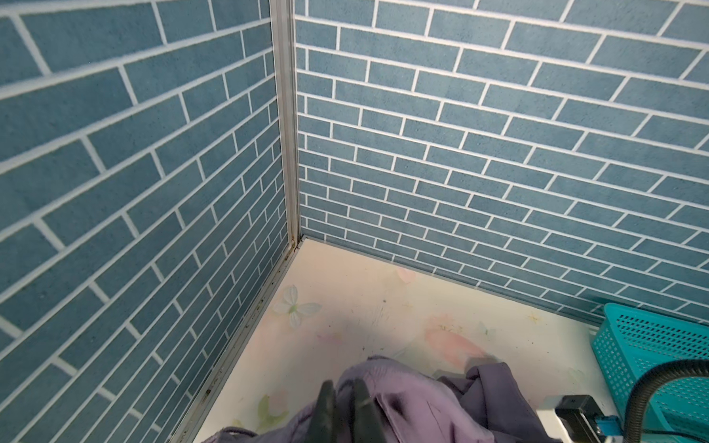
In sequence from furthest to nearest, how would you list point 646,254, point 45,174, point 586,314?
point 586,314
point 646,254
point 45,174

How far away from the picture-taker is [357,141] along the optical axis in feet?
1.994

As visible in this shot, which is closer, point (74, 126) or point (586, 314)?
point (74, 126)

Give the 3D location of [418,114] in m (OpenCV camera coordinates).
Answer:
(0.124, -0.194, 0.541)

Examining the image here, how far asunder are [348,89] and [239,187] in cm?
28.3

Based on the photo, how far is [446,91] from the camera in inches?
19.90

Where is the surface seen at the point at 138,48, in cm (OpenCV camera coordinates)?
(-21.4, -16.1, 26.3)

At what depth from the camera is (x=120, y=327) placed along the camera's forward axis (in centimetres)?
30.8

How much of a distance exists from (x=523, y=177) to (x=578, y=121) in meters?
0.118

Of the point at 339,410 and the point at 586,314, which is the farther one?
the point at 586,314

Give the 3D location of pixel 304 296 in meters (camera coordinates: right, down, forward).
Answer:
(-0.128, 0.179, 0.662)

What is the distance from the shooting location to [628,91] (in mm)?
446

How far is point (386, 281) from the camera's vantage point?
28.76 inches

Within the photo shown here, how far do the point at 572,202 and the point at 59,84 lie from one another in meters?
0.774

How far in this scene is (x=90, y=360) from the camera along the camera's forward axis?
0.280 m

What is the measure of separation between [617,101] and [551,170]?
12.8 cm

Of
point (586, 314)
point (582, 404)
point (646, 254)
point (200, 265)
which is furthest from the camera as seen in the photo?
point (586, 314)

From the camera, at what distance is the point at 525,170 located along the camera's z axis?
554 mm

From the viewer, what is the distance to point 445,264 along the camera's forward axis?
2.481ft

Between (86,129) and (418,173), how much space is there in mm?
543

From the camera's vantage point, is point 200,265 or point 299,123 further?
point 299,123

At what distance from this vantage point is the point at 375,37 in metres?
0.482

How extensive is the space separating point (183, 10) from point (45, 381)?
1.279ft
